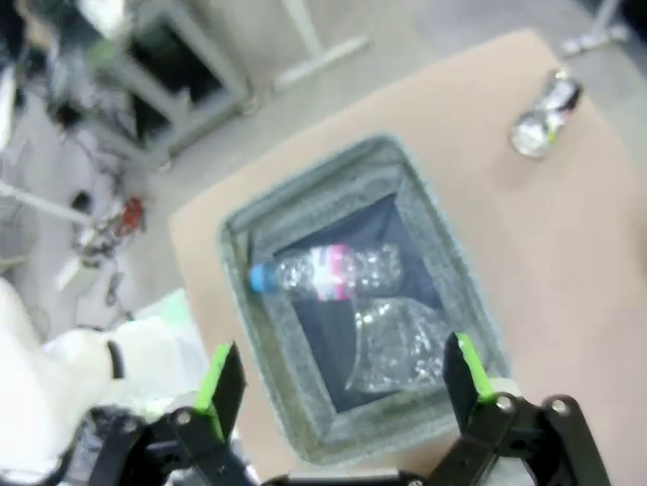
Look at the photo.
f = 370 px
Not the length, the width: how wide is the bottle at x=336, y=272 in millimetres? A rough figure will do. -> Approx. 55 millimetres
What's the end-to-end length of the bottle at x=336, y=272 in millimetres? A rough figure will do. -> Approx. 171 millimetres
